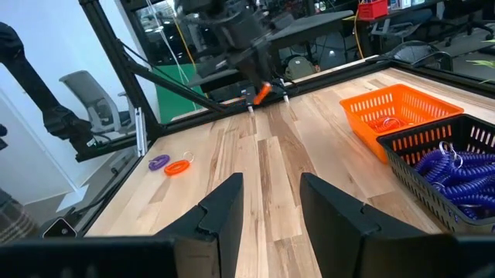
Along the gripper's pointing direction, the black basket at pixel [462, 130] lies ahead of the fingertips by 0.194 m.
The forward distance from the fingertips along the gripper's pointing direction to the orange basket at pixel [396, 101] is 0.342 m.
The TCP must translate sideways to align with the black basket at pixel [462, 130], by 0.248 m to the right.
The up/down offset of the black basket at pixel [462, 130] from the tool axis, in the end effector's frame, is 0.041 m down.
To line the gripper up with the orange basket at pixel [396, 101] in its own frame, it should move 0.245 m to the right and 0.036 m down.
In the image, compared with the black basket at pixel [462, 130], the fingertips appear lower.
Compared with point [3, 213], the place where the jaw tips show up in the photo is higher.
